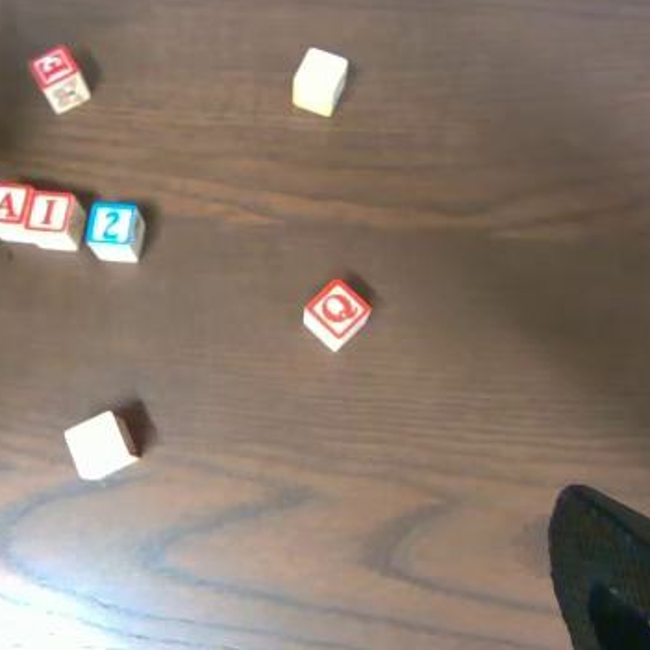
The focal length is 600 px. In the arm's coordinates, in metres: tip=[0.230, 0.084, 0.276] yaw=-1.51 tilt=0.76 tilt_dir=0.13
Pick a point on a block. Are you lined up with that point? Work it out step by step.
Block: at (337, 310)
Going straight down, the gripper lands at: (280, 522)
Error right in the image ≈ 0.037 m
Error up in the image ≈ 0.125 m
Image right, in the arm's axes = (cos(yaw), sin(yaw)) = (cos(-1.51), sin(-1.51)) = (0.061, -0.998)
Image up, in the arm's axes = (-sin(yaw), cos(yaw)) = (0.998, 0.061)
Move = error right * image right + error up * image up = 0.037 * (0.061, -0.998) + 0.125 * (0.998, 0.061) = (0.127, -0.029) m
Target = tip + move = (0.230, 0.084) + (0.127, -0.029) = (0.357, 0.055) m
Distance to move = sqrt(0.127^2 + (-0.029)^2) = 0.130 m
Lined up (within 0.02 m)? 0.130 >= 0.02, so no
